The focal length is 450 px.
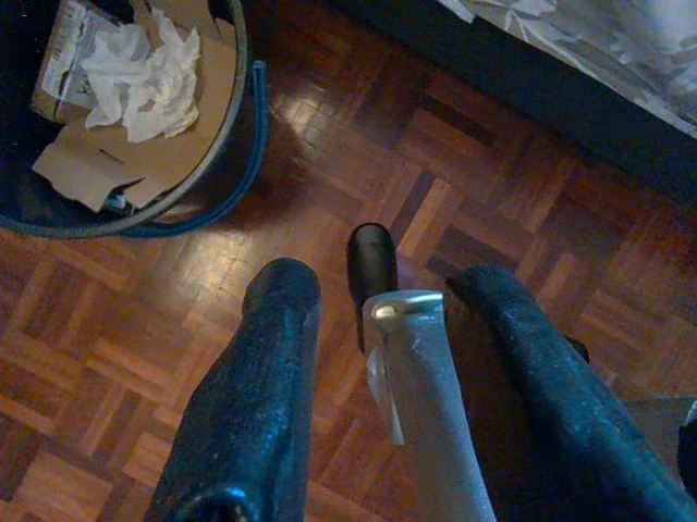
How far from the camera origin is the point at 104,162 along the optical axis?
45.1cm

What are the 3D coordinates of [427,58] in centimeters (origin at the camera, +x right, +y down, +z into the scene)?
(11.0, -29.2, 62.6)

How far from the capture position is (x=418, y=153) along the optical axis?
0.644 m

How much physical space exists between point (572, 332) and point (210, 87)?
1.991 ft

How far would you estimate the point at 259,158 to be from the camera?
0.438 metres

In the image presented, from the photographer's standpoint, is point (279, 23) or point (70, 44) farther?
point (279, 23)

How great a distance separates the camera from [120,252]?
64.1 centimetres

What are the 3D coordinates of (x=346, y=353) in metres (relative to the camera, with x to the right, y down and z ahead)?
(-0.006, 0.138, 0.662)

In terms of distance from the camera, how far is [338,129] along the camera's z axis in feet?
2.093

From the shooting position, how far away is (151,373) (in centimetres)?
65.1

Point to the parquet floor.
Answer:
(131, 326)

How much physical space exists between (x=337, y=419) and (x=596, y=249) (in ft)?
1.542

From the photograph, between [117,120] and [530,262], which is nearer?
[117,120]

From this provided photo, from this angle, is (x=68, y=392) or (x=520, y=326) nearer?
(x=520, y=326)

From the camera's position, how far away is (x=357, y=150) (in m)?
0.641

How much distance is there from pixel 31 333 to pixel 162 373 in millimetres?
201

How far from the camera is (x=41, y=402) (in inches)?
25.65

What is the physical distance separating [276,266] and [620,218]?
0.712 m
